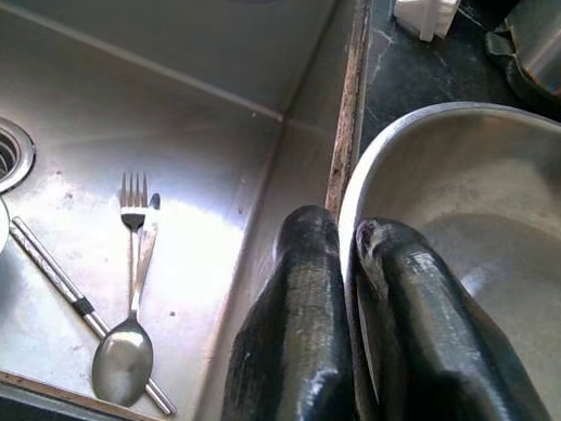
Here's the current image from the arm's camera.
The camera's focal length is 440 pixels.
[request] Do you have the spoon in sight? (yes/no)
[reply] Yes
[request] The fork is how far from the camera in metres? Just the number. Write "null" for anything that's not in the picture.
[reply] 0.400
